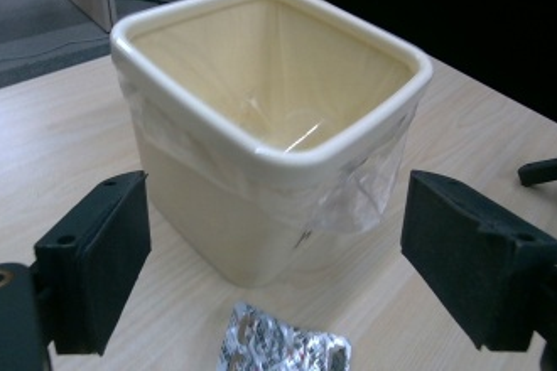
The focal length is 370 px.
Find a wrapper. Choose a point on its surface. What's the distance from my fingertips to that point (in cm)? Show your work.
Where the fingertips would meet: at (280, 193), depth ≈ 11.4 cm
Wrapper: at (284, 349), depth ≈ 24.1 cm
Forward = object depth - fingertip depth = 24.1 - 11.4 = 12.7 cm
Right of the fingertips ≈ 1.3 cm
Down from the fingertips ≈ 11.2 cm
Distance = √(forward² + right² + down²) = √(12.7² + 1.3² + 11.2²) = 17.0 cm
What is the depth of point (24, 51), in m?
1.555
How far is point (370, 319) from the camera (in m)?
0.272
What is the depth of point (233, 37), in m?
0.297
